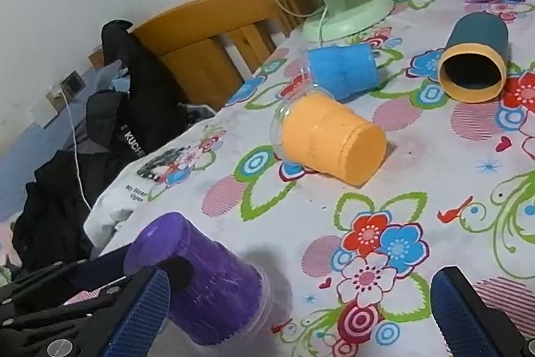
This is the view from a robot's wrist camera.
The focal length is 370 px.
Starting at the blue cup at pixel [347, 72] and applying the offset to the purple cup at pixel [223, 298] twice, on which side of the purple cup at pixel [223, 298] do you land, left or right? Left
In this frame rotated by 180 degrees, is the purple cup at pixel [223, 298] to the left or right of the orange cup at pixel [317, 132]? Right
